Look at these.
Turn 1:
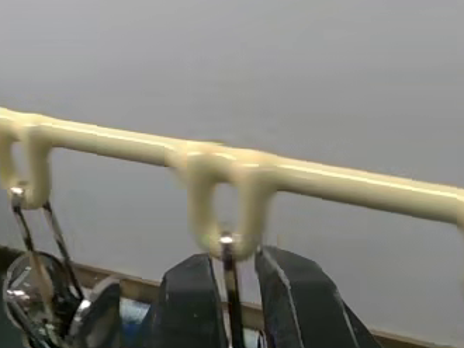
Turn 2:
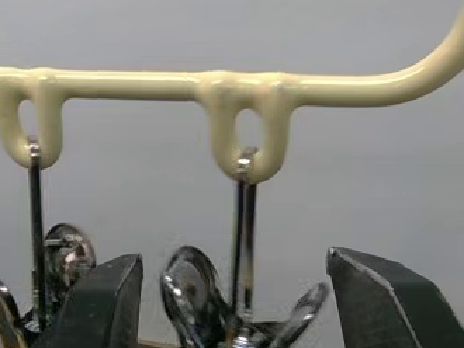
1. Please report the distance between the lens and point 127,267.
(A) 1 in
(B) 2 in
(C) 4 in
C
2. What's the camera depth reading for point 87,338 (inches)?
3 in.
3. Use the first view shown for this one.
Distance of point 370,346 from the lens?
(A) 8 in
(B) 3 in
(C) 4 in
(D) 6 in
B
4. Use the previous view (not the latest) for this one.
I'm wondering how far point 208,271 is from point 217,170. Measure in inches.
1 in.
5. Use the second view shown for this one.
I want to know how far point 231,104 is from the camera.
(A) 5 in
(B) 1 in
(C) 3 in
A
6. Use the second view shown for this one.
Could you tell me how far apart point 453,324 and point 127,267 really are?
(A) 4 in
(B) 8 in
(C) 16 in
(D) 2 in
D
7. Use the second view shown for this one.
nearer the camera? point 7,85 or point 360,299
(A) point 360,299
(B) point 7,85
A
